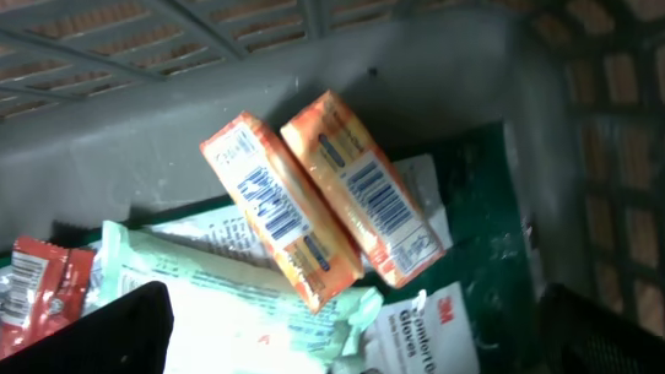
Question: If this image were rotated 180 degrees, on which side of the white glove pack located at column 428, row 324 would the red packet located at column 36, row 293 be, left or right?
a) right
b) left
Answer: a

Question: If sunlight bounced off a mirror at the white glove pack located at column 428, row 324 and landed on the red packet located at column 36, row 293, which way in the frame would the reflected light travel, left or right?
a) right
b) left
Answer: b

